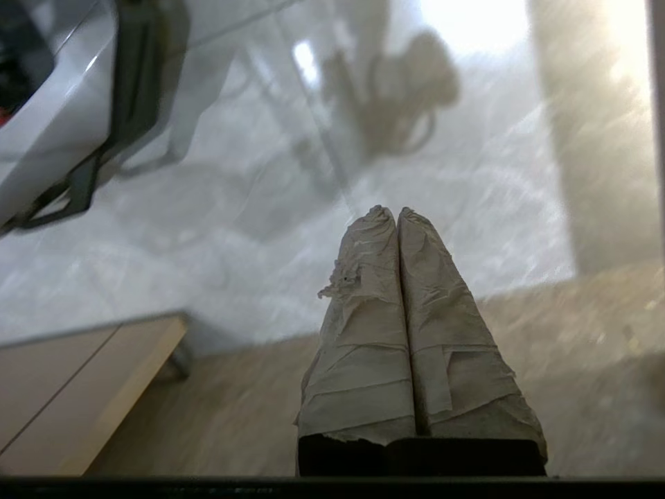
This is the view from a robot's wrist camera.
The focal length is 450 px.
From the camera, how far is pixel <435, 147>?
717 mm.

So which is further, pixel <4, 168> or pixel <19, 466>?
Pixel <19, 466>.

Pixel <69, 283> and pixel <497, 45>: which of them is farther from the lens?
Pixel <69, 283>.

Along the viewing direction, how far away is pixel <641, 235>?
723 mm.

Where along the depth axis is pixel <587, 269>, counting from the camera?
769 mm.

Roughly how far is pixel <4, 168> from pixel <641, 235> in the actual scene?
951 mm.

